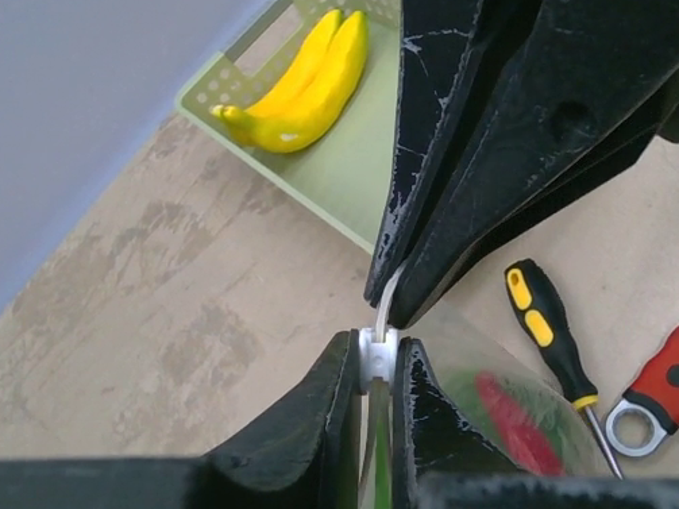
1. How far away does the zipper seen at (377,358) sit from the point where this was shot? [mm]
It's 129 mm away.
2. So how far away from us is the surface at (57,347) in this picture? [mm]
565 mm from the camera.
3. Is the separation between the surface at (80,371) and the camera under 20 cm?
no
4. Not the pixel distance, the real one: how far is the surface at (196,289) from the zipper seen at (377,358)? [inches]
It comes to 16.3 in.
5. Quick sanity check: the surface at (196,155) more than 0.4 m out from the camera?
yes
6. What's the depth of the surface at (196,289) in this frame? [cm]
Around 52.3 cm.
